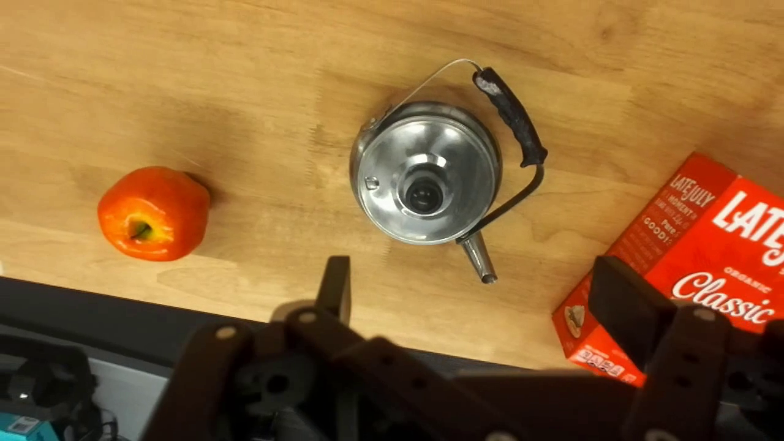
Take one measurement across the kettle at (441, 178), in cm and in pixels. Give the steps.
Actual size ≈ 13.3 cm
Endpoints: (409, 243), (494, 72)
Apparent size = √((494 - 409)² + (243 - 72)²) = 191 px
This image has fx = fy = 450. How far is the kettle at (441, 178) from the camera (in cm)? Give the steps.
Depth = focal length · actual size / apparent size = 450 · 13.3 / 191 = 31.3 cm
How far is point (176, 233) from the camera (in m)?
0.344
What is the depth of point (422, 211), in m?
0.305
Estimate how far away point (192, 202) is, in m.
0.356
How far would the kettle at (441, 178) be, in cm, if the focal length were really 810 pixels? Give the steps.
Depth = focal length · actual size / apparent size = 810 · 13.3 / 191 = 56.4 cm
